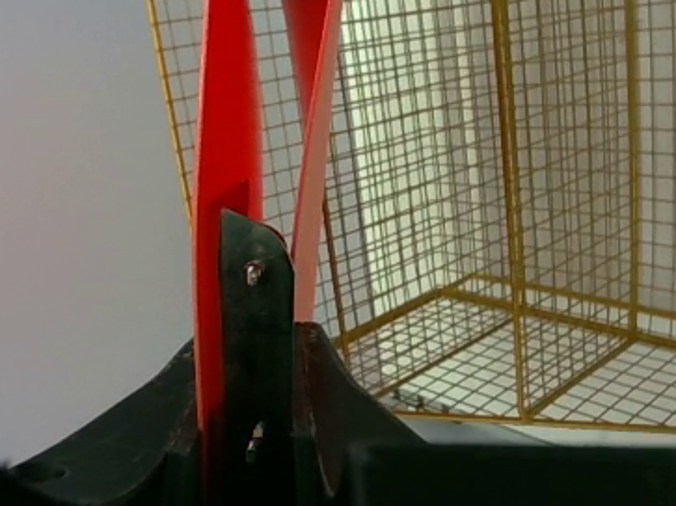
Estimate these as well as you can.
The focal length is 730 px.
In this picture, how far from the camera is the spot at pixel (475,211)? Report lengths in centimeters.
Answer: 55.0
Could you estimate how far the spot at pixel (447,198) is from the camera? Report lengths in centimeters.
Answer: 56.0
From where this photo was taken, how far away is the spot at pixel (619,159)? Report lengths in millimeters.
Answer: 461
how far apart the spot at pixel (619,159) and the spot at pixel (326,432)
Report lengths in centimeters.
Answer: 41.8
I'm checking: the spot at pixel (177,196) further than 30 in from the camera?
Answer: no
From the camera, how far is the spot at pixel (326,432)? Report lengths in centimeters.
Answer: 8.9
